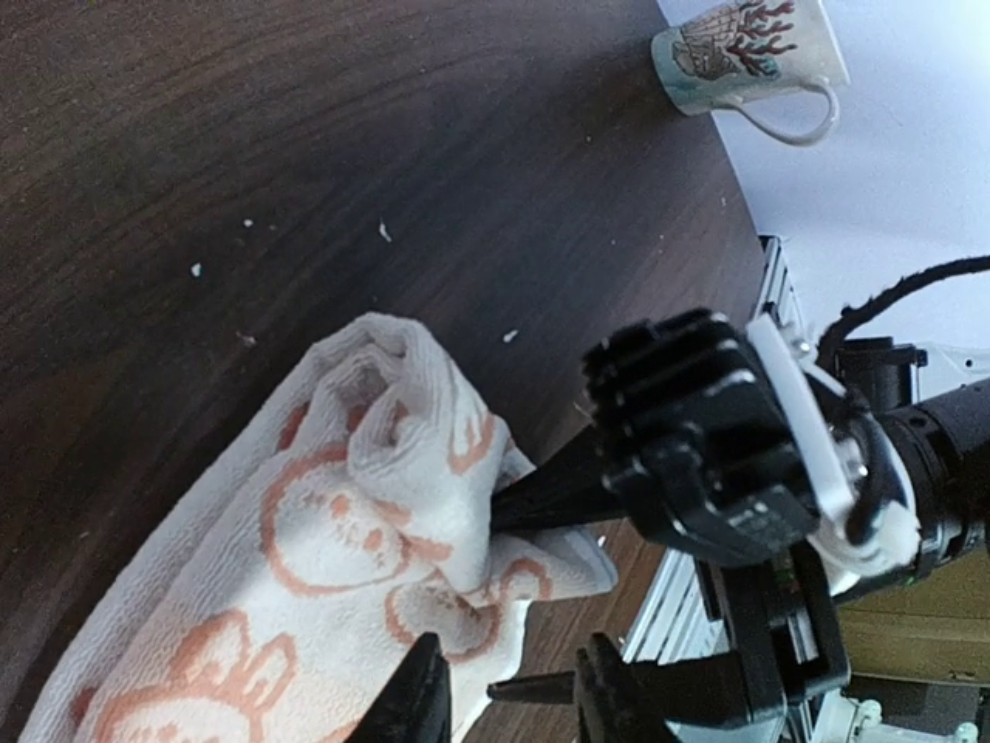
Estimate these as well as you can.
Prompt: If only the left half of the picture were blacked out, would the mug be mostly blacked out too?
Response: no

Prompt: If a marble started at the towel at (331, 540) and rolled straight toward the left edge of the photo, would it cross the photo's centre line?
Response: no

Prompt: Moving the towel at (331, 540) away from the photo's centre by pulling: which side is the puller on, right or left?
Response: left

